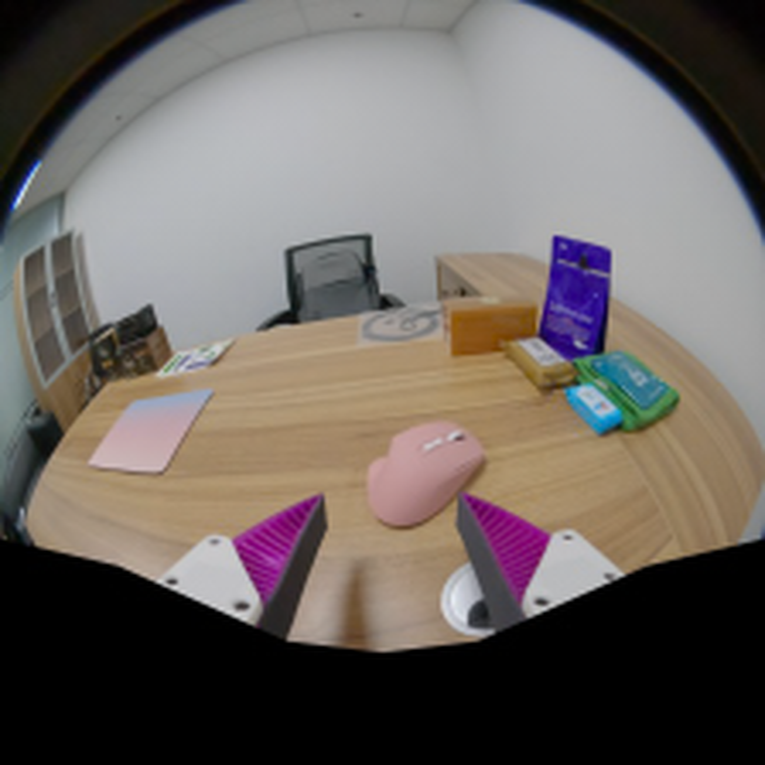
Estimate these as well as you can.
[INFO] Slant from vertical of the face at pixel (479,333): 3°
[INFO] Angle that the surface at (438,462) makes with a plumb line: 52°
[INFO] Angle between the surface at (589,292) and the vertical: 10°
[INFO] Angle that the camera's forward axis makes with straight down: 58°
